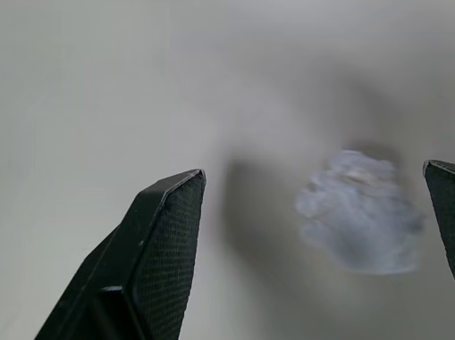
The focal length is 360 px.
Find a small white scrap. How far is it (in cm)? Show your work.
Location: (362, 219)
Edges: (296, 205), (422, 218)
Span in the image = √((422 - 296)² + (218 - 205)²) = 127 px
True span ≈ 4.0 cm
Depth = focal length × true span / span in the image = 360 × 4.0 / 127 = 11.3 cm
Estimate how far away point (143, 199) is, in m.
0.071
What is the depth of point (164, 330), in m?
0.067
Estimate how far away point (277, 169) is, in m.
0.125
